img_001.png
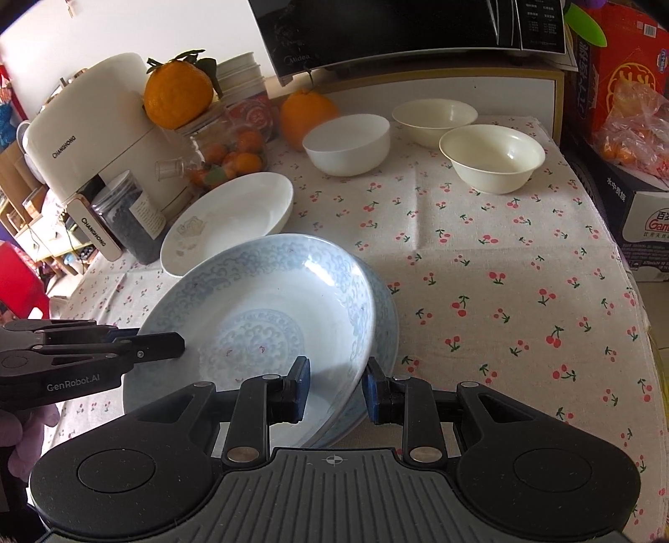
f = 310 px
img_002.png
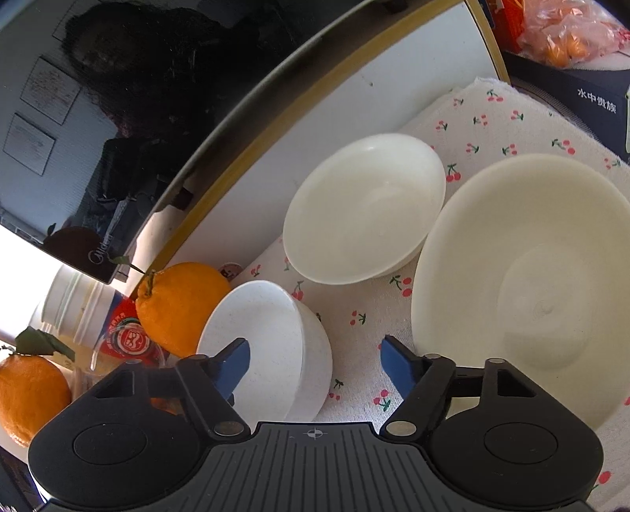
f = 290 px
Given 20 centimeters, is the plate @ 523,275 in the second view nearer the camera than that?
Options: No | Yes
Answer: Yes
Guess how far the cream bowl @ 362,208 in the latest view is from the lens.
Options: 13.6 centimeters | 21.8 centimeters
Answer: 21.8 centimeters
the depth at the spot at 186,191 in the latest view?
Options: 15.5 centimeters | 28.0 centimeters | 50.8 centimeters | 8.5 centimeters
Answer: 28.0 centimeters
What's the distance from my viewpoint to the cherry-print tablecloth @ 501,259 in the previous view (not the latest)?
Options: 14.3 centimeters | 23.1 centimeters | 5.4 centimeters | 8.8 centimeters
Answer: 23.1 centimeters
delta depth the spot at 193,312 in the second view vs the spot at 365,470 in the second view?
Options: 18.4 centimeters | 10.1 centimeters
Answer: 18.4 centimeters
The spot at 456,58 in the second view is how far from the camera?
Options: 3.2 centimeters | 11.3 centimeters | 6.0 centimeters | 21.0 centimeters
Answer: 21.0 centimeters
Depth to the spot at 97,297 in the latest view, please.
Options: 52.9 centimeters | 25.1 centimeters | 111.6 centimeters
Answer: 25.1 centimeters
